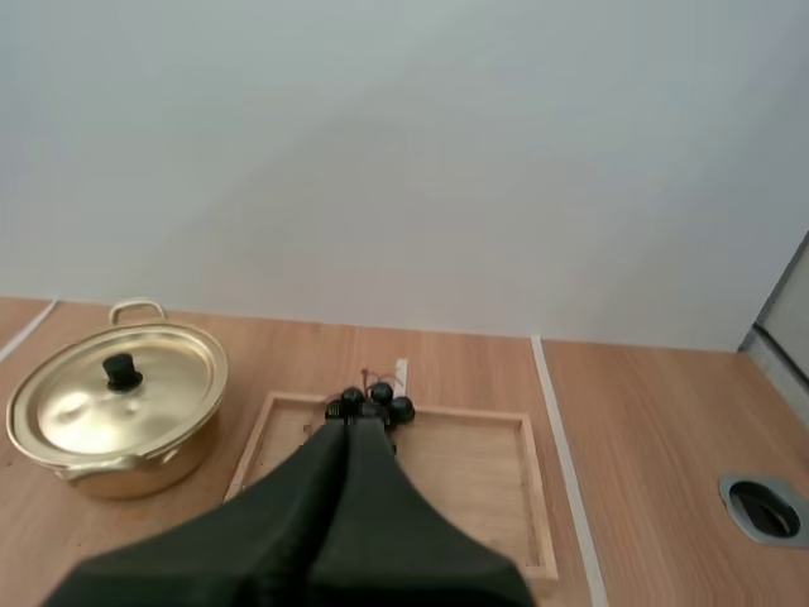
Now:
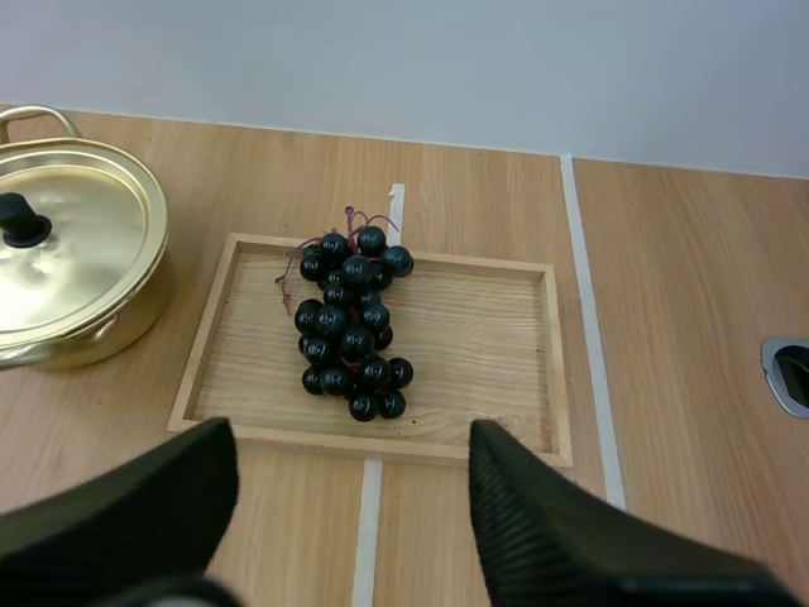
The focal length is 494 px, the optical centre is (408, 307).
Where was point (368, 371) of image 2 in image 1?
hidden
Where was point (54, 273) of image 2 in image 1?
[139, 412]
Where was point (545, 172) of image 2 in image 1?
[519, 349]
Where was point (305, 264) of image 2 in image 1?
[329, 412]
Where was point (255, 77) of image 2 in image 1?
[296, 283]
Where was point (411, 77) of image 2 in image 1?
[411, 281]
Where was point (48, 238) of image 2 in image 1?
[138, 387]
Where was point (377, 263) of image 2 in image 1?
[386, 409]
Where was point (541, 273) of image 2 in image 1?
[520, 422]
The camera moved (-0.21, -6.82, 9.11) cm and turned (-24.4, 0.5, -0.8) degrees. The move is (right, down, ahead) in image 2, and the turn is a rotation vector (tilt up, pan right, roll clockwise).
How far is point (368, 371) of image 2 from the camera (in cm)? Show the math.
Same point in image 1: hidden, so can't triangulate
Estimated depth ≈ 31.5 cm
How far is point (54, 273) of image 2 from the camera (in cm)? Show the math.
Same point in image 1: (139, 412)
Lens distortion: small
With the camera's turn undone = (139, 412) rotated by (24.4, -0.5, 0.8) degrees = (133, 194)
Disparity in x = 133 - 54 = 79 px
Pixels from centre = 133 - 408 = -275 px
Depth = (focal length * move right - pixels from centre * move ahead) / disparity = (494 * (-0.21) - (-275) * 9.11) / 79 = (-103.74 - (-2505.25)) / 79 = 2401.51 / 79 = 30.4 cm
